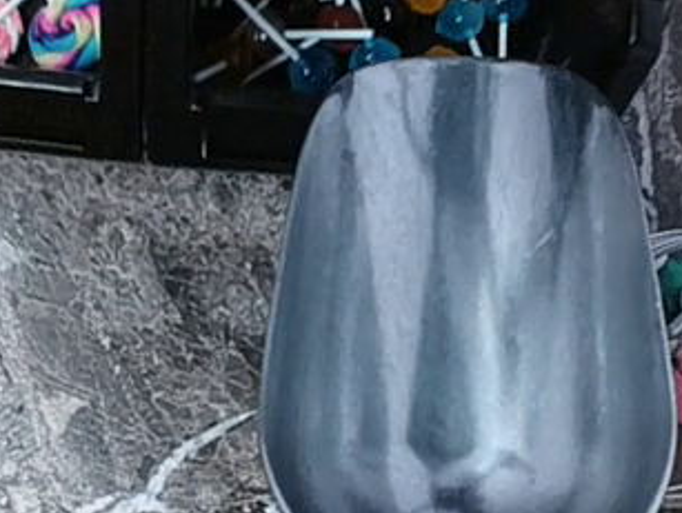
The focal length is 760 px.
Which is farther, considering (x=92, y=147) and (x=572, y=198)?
(x=92, y=147)

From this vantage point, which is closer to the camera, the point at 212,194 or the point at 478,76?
the point at 478,76

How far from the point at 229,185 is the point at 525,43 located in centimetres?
10.3

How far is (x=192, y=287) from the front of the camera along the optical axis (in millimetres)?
236

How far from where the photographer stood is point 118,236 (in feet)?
0.760

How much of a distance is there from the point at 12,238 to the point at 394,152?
0.493ft

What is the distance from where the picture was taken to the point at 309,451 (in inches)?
3.93

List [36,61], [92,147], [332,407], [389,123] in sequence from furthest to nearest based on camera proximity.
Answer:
[36,61] → [92,147] → [389,123] → [332,407]

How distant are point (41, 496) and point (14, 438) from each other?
0.069ft

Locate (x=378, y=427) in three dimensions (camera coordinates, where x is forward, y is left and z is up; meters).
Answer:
(0.104, -0.005, -0.024)

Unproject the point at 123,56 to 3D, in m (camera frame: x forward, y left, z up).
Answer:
(0.171, 0.052, 0.046)

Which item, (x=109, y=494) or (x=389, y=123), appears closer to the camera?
(x=389, y=123)

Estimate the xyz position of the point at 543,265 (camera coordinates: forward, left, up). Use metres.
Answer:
(0.115, -0.031, -0.001)

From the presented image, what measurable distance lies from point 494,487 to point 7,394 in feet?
0.600

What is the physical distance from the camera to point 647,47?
177 millimetres

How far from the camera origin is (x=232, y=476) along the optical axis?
0.791 feet

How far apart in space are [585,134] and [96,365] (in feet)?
0.556

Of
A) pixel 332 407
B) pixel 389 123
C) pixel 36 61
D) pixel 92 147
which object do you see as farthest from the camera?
pixel 36 61

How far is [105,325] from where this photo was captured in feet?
0.763

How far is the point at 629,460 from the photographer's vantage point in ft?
0.315

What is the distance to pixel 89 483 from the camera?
23.4cm

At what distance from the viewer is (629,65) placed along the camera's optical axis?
7.05 inches

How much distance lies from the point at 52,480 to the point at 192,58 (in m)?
0.144
